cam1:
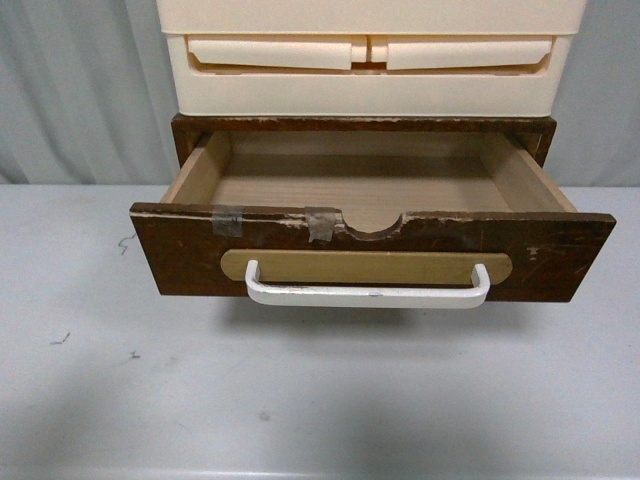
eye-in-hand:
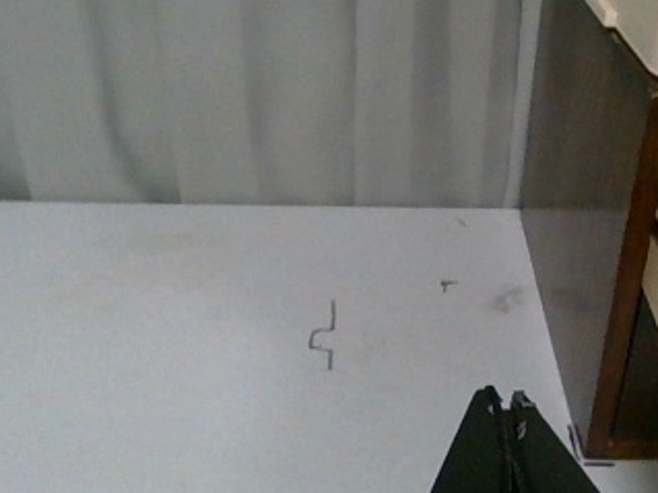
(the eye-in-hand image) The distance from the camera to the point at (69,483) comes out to 0.45 meters.
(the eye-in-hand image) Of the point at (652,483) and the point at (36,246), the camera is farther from the point at (36,246).
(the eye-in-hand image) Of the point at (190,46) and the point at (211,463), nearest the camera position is the point at (211,463).
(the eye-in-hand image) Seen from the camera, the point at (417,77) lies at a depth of 0.61 meters.
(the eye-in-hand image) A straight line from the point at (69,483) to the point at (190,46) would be 0.32 meters long.
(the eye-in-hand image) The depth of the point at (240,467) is 0.46 meters.
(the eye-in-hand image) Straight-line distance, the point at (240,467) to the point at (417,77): 0.31 meters.
